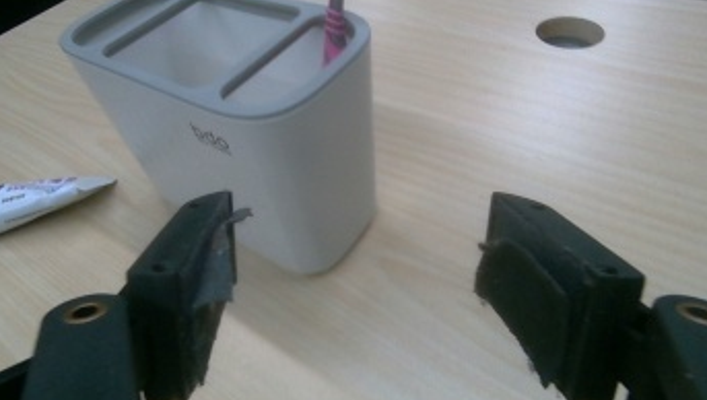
What's the camera's distance to pixel (617, 355)? Answer in a sentence.
Pixel (617, 355) is at a depth of 7.3 cm.
I'd like the distance from the camera to pixel (427, 252). Answer in a sentence.
As far as I can tell, pixel (427, 252) is 24.4 cm from the camera.
What's the distance to the holder wall at (264, 161) from the camera position? Answer in a sentence.
In this image, the depth of the holder wall at (264, 161) is roughly 16.9 cm.
Give the depth of pixel (405, 15) relative to the camera. Answer in a sentence.
The photo places pixel (405, 15) at a depth of 41.2 cm.
Distance, the holder wall at (264, 161) to pixel (172, 36)? Answer in a sentence.
From the holder wall at (264, 161) to pixel (172, 36) it is 11.2 cm.
What is the true 3D distance from pixel (617, 355) to pixel (334, 370)? Answer in a sentence.
Pixel (617, 355) and pixel (334, 370) sit about 15.3 cm from each other.
Give the depth of pixel (334, 370) relative to the camera. Answer in a sentence.
The camera sees pixel (334, 370) at a depth of 20.7 cm.
